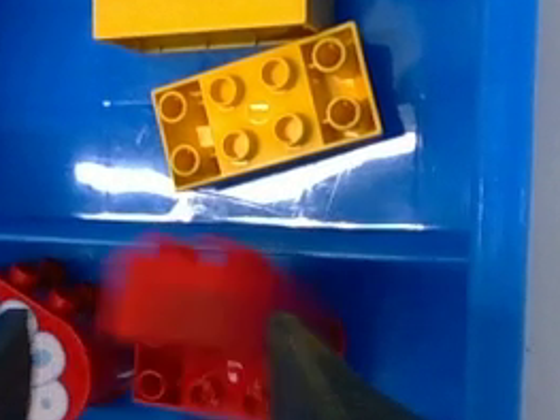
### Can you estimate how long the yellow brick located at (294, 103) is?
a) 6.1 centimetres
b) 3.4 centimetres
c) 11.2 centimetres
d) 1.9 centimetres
a)

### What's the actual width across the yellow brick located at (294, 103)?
3.1 centimetres

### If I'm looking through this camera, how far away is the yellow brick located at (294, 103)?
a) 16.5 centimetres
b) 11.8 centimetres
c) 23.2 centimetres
c)

